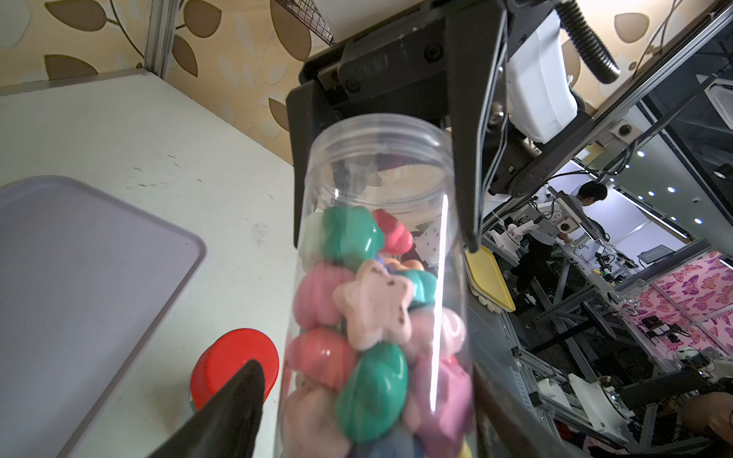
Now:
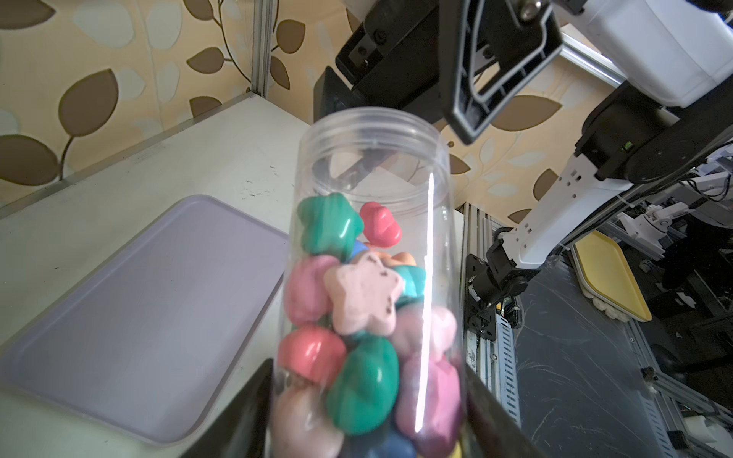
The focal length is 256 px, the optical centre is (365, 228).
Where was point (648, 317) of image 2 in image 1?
[513, 308]
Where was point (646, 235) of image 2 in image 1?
[508, 247]
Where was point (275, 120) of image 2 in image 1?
[177, 106]
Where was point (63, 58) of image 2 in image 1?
out of view
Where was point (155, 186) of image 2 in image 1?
out of view
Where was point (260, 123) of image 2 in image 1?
[157, 106]
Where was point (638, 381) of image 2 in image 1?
[509, 358]
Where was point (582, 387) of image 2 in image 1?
hidden
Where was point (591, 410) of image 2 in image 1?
hidden
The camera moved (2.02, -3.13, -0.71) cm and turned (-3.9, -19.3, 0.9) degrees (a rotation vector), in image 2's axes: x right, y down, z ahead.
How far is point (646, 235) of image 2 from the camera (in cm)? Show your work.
In image 1: (508, 247)
Lens distortion: small
Corrected for the turn = (508, 247) rotated by (3.9, 19.3, -0.9) degrees = (654, 229)
Disparity in x = 654 - 646 = 8 px, too small to triangulate
Depth ~ 105.2 cm
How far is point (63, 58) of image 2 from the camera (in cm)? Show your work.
In image 1: out of view, so can't triangulate
Depth ~ 36.2 cm
